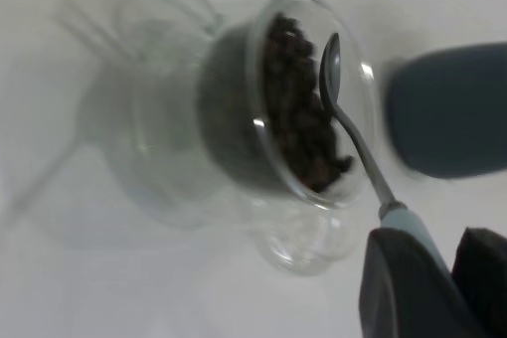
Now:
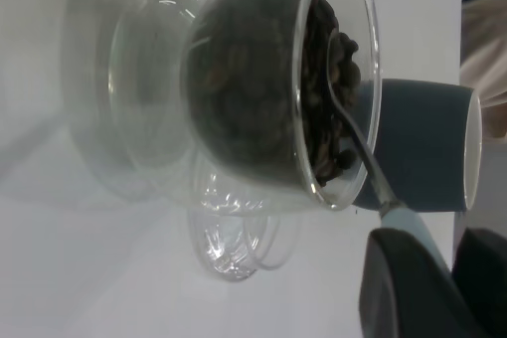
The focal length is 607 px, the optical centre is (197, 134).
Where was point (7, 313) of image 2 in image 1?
[104, 335]
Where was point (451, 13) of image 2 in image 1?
out of view
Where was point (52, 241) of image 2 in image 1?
[128, 274]
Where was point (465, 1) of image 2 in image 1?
out of view
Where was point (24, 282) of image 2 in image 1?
[112, 310]
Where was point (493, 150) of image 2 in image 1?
out of view
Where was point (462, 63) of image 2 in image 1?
out of view
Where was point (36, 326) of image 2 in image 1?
out of view
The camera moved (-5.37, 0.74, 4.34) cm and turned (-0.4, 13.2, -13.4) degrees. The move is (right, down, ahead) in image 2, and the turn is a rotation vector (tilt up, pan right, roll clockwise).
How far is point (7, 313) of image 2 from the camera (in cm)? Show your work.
Match in image 1: (104, 335)
Lens distortion: small
Without the rotation = (104, 335) rotated by (0.4, -13.2, 13.4) degrees = (-94, 299)
Parallax in x = -94 − 7 = -101 px
Pixels from centre = -94 − 197 = -291 px
Depth = (focal length × move right − pixels from centre × move ahead) / parallax = (607 × (-5.37) − (-291) × 4.34) / (-101) = (-3259.59 − (-1262.94)) / (-101) = -1996.65 / (-101) = 19.8 cm
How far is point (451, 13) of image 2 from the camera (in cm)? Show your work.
Match in image 1: out of view, so can't triangulate
Estimated depth ≈ 81.2 cm
